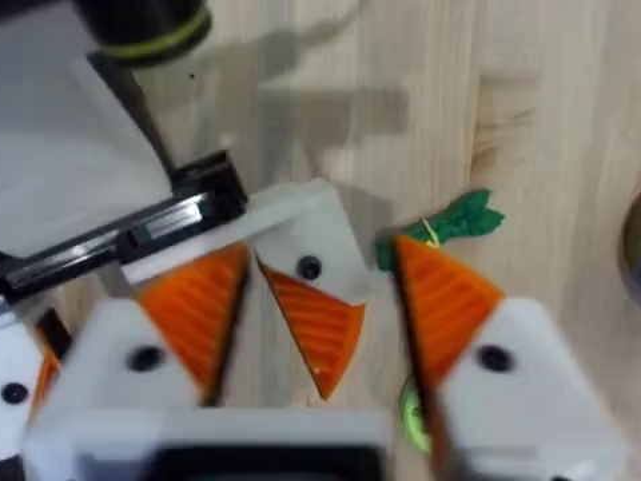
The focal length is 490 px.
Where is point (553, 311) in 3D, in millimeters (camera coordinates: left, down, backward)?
(-197, 60, -419)

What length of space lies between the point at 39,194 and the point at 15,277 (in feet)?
0.171

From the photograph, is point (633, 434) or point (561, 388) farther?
point (633, 434)

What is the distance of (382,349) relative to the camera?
1.348 ft

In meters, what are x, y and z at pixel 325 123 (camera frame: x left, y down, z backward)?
(-0.003, -0.086, -0.359)

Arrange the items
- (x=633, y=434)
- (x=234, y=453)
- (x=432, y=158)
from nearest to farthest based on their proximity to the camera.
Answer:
(x=234, y=453) → (x=432, y=158) → (x=633, y=434)

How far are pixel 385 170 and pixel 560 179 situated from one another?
140 mm

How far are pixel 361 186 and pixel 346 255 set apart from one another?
17.9cm

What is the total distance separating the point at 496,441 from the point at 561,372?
2.9 cm

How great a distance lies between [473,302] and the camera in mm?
149

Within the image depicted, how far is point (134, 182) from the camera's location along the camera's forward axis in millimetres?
159

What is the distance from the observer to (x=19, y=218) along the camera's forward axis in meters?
0.148

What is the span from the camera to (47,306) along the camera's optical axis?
211 millimetres

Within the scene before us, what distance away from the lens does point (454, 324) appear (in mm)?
142

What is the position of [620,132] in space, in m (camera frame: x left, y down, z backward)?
(-0.233, -0.084, -0.385)

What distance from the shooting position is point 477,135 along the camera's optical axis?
1.225 ft

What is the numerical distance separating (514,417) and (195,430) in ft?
0.228

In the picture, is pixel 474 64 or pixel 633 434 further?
pixel 633 434

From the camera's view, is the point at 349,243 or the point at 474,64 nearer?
the point at 349,243

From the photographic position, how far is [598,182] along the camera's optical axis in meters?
0.393

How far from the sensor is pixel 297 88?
1.152ft

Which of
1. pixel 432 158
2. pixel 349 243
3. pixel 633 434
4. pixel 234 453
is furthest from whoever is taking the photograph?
pixel 633 434
